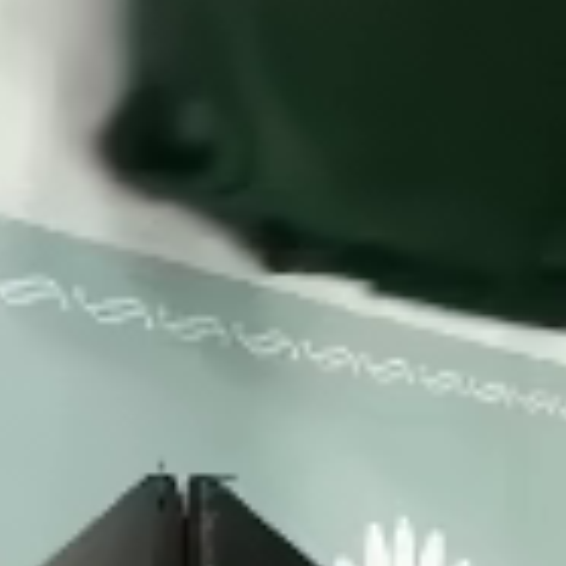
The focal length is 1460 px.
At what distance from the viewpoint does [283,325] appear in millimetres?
483

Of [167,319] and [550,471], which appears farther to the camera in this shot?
[550,471]

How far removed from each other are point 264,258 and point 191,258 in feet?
0.12

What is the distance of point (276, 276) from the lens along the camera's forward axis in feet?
1.59

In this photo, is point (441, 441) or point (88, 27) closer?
point (88, 27)

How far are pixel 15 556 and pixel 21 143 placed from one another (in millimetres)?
113

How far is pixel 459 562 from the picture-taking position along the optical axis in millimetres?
552

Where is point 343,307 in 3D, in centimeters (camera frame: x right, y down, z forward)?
(2.1, 0.9, 51.1)

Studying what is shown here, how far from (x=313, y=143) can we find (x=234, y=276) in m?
0.05

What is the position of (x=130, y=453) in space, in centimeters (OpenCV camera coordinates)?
(-4.4, 5.0, 42.3)

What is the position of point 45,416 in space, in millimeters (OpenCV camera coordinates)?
(-65, 37, 399)

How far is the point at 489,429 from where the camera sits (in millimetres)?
578

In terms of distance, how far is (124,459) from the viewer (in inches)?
16.56

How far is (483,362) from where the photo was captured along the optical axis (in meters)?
0.58

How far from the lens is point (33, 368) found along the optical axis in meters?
0.40

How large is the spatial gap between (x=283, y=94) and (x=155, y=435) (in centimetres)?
11.5

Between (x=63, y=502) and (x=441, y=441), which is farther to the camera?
(x=441, y=441)

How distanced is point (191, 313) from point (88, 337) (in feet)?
0.15

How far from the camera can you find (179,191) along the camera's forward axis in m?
0.45

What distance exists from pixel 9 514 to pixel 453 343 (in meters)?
0.23

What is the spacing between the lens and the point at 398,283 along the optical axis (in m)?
0.53
